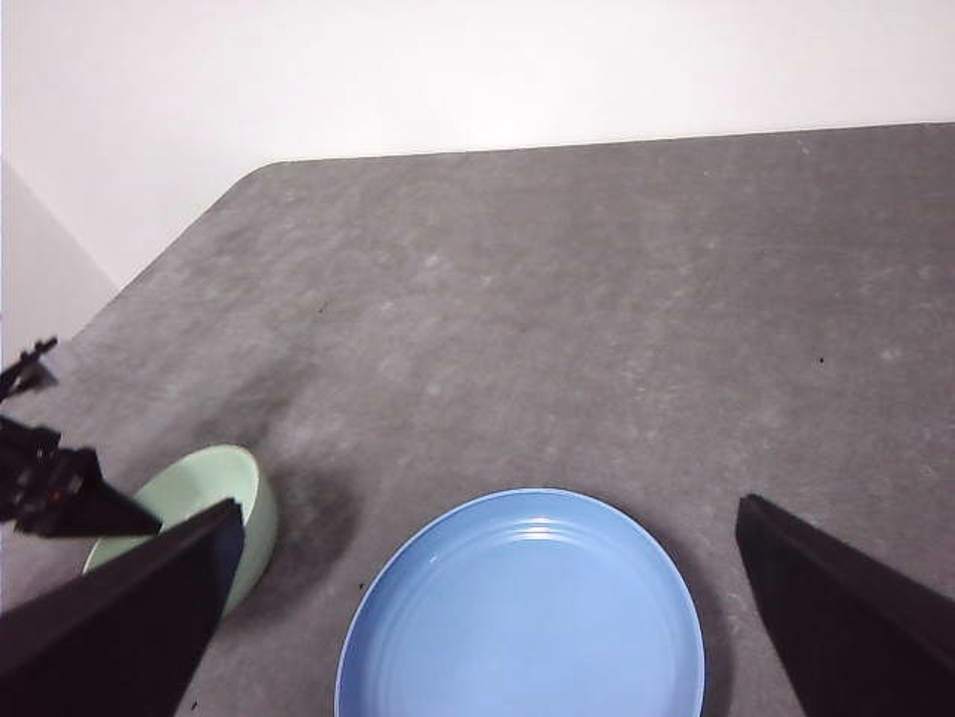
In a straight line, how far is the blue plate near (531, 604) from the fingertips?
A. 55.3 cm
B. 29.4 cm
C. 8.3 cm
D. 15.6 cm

B. 29.4 cm

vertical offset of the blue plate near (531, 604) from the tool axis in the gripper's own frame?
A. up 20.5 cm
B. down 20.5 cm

B. down 20.5 cm

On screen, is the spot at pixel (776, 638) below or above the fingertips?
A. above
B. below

B. below

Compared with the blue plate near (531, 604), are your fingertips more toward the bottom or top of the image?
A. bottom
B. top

B. top

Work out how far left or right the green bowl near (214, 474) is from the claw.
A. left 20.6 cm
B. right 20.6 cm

A. left 20.6 cm

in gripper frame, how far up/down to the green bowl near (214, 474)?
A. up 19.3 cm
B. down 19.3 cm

B. down 19.3 cm

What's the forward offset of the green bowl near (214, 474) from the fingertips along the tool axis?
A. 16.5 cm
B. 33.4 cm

B. 33.4 cm

